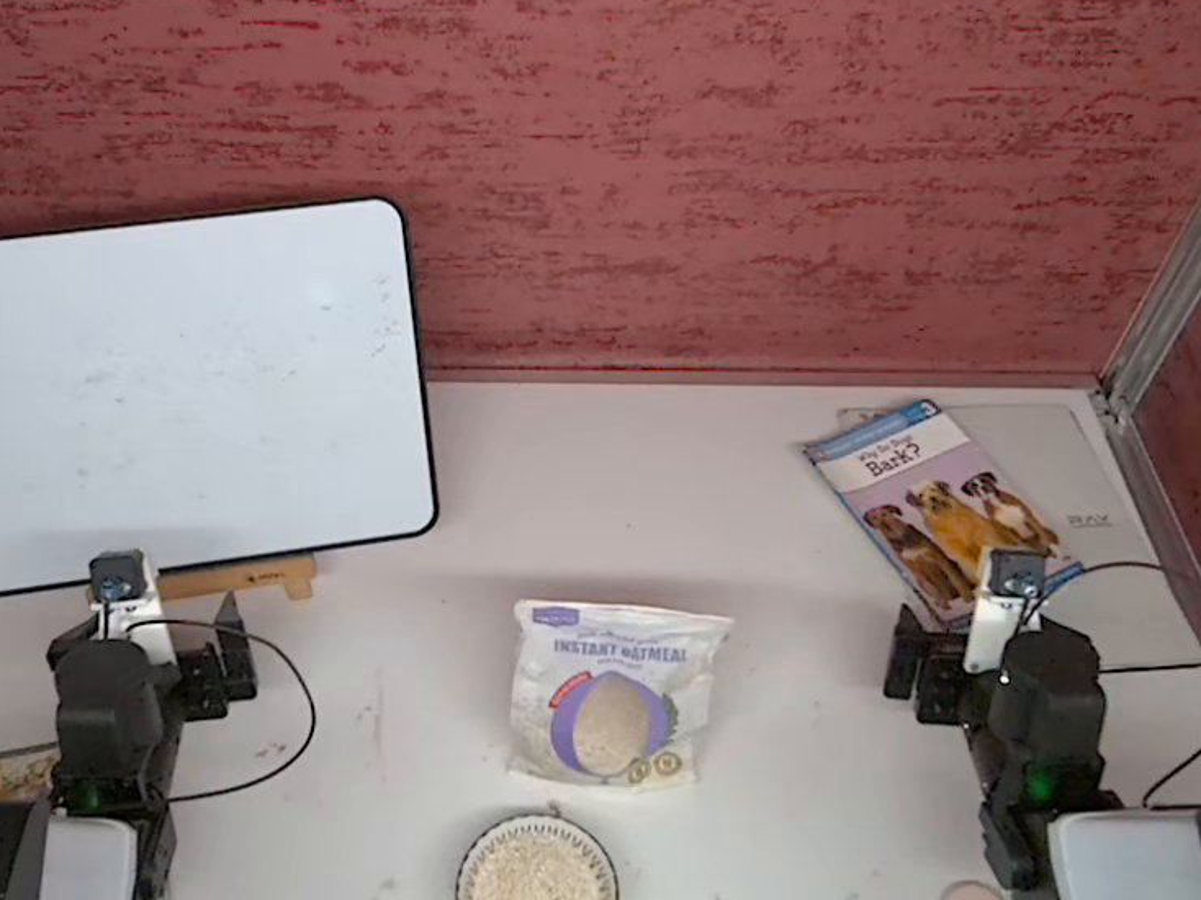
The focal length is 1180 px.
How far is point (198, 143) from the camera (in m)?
1.059
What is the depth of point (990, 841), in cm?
74.2
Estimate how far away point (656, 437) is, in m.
1.199
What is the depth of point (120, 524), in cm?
97.5
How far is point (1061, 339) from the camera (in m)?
1.232
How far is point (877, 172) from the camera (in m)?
1.077
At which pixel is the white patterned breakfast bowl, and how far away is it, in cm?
(539, 892), 83.9 cm
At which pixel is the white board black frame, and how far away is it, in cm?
(85, 403), 94.6 cm
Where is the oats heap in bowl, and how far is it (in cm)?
(537, 892), 83.9 cm
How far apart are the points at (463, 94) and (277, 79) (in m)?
0.158
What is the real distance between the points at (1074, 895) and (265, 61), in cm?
84.8
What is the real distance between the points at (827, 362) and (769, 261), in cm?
16.6
